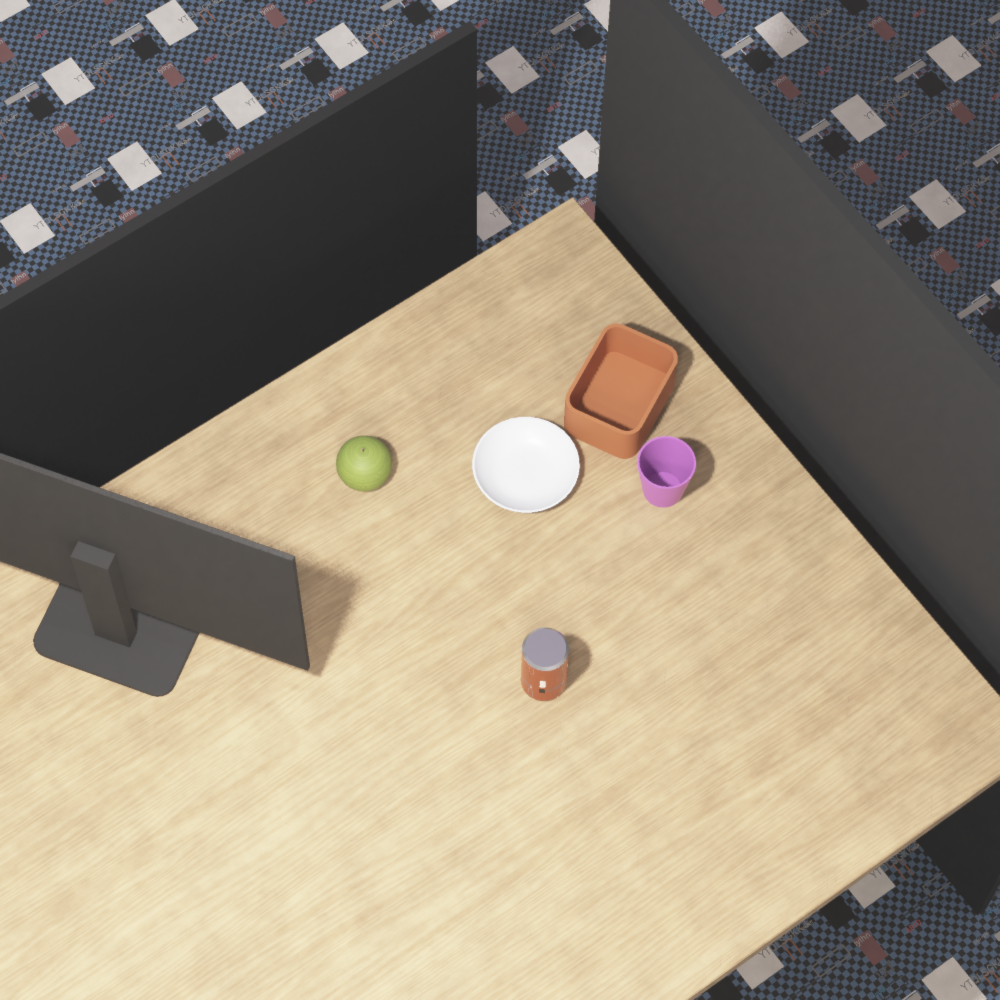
camera-to-monitor at pixel (142, 581) distance = 3.8 m
which farther the spot at (957, 254) vs the bowl at pixel (525, 464) = the spot at (957, 254)
camera range to the cup at pixel (665, 470) = 4.1 m
estimated depth of the bin at pixel (620, 391) = 4.2 m
the spot at (492, 463) depth value = 4.1 m
